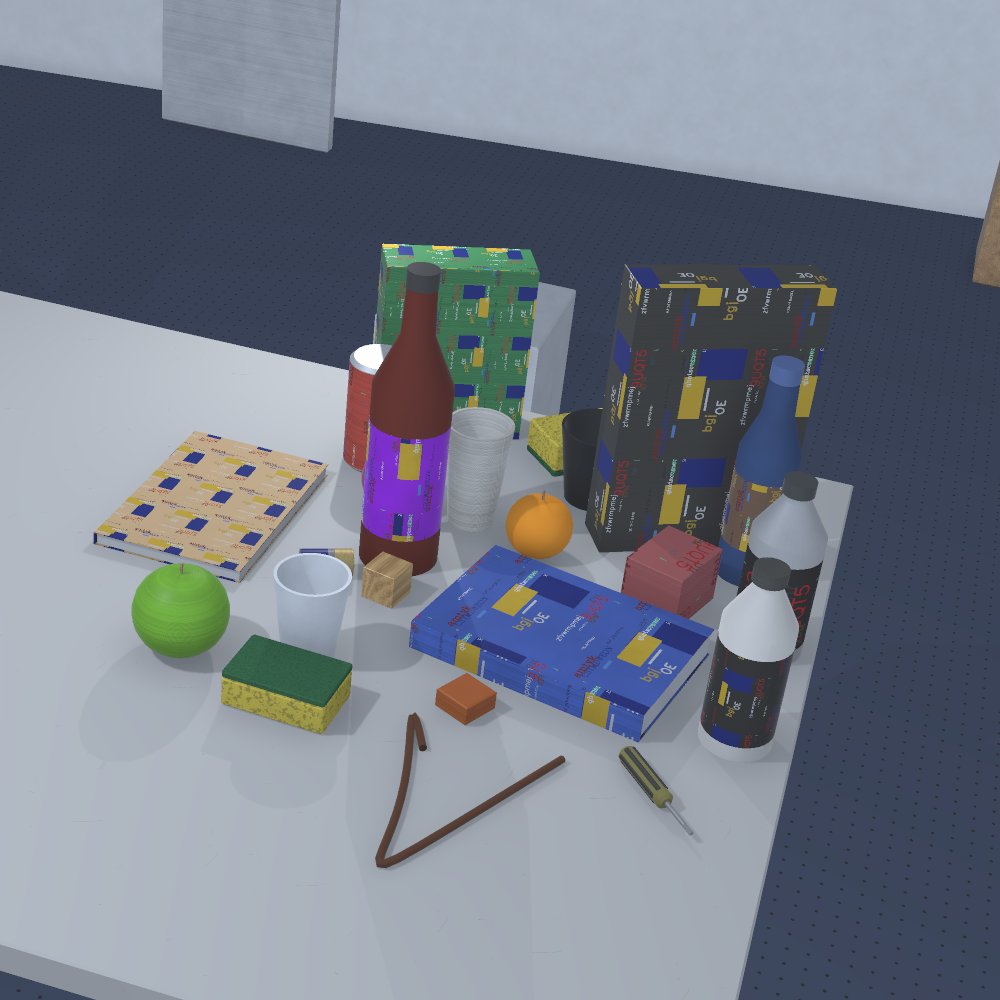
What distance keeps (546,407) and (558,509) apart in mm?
1776

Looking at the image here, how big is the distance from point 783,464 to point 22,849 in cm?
76.6

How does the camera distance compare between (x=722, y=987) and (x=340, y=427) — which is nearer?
(x=722, y=987)

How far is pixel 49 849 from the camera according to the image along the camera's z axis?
1328 mm

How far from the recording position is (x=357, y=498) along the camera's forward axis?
1.800 m

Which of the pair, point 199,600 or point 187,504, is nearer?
point 199,600

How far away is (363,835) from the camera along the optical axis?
4.517ft

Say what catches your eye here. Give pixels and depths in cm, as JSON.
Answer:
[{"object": "block", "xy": [386, 580], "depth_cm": 162.8}]

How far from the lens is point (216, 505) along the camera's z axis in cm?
173.6

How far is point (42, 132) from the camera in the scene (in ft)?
15.854

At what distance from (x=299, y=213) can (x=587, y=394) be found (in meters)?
1.102

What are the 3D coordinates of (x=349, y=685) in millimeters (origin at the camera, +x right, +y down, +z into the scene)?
(-128, 157, 1511)

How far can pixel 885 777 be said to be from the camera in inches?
111.54

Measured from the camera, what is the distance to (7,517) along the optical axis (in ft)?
5.588

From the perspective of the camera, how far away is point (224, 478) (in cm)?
178.0

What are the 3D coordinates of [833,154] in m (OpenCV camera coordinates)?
(0.937, -0.971, 5.006)

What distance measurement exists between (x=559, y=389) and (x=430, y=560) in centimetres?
191.2

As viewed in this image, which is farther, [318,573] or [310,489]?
[310,489]
